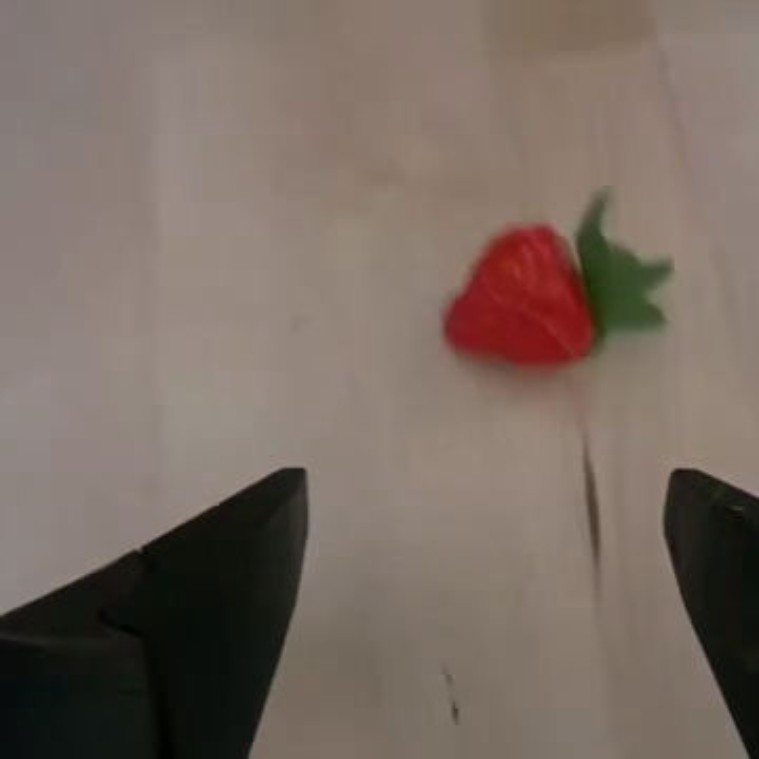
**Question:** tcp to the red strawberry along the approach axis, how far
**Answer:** 40 mm

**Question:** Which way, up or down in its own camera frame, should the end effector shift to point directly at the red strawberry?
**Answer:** up

